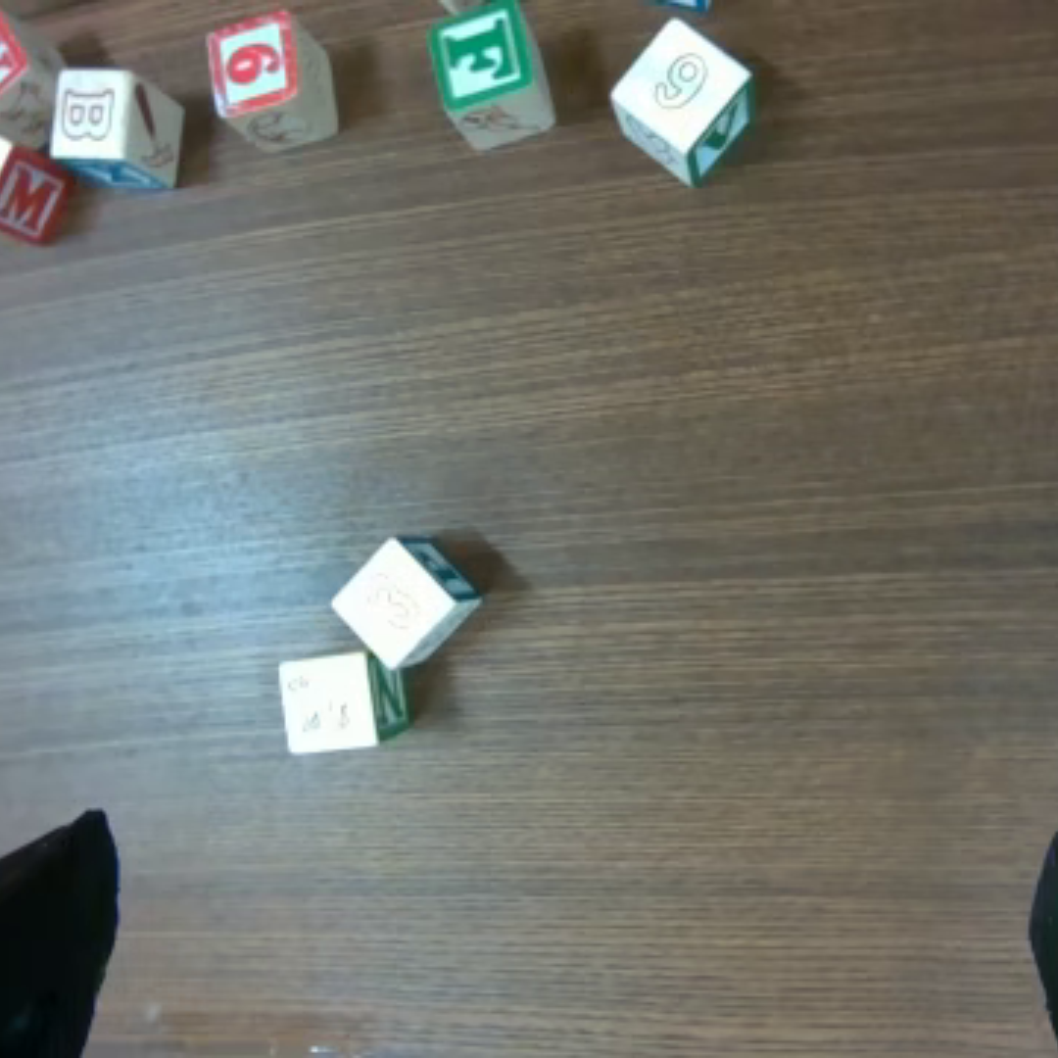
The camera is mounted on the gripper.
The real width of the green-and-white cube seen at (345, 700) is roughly 4 cm.
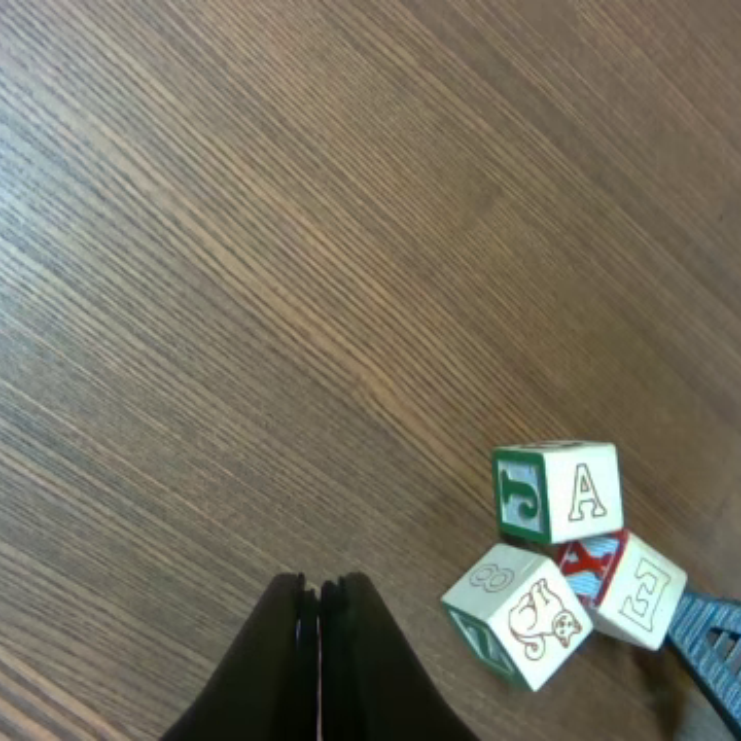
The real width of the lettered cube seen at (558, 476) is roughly 4 cm.
